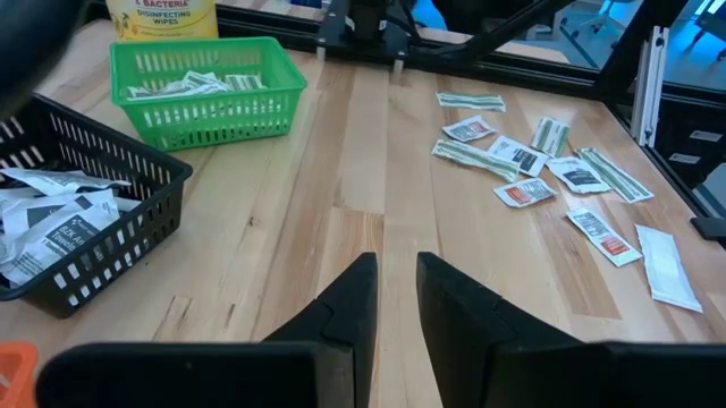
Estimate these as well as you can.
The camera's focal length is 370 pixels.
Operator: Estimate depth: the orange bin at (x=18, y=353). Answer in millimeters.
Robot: approximately 143 mm
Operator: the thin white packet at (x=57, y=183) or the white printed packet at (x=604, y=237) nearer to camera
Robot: the thin white packet
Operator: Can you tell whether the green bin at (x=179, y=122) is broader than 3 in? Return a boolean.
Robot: true
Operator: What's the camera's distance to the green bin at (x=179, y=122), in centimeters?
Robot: approximately 30.7 cm
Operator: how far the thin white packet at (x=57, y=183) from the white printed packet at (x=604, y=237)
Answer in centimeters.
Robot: approximately 42.6 cm
